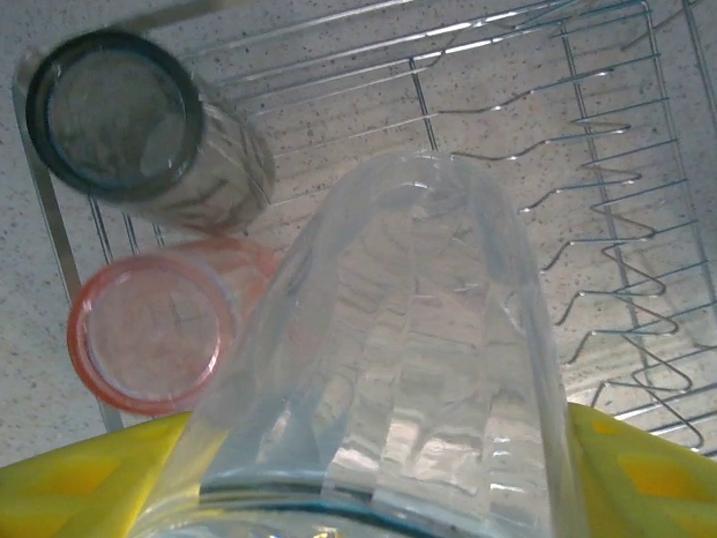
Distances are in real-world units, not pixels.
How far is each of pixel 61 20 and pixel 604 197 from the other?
413mm

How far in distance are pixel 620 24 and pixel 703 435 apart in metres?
0.32

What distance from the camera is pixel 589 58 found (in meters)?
0.34

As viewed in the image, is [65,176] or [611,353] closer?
[65,176]

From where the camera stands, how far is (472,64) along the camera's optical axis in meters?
0.33

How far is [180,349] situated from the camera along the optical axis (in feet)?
0.53

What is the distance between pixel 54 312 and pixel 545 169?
1.220 feet

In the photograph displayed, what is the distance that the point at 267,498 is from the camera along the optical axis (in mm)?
60

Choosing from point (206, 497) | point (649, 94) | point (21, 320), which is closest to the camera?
point (206, 497)

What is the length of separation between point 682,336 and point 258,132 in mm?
357

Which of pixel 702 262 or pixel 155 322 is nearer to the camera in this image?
pixel 155 322

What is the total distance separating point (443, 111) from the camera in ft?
1.08

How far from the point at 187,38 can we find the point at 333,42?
103 mm

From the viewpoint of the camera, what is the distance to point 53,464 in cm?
6.3

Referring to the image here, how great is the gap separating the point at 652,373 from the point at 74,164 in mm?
394

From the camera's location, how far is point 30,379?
0.32m

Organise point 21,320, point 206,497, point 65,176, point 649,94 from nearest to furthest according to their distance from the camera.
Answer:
point 206,497, point 65,176, point 21,320, point 649,94

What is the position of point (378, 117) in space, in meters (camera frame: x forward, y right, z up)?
(0.327, 0.014, 0.110)

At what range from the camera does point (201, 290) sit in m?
0.16

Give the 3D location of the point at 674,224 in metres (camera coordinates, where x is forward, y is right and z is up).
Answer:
(0.342, 0.243, 0.034)

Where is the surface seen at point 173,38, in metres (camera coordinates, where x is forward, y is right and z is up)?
(0.317, -0.131, 0.164)

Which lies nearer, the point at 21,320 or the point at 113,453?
the point at 113,453

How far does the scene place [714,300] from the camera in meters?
0.34
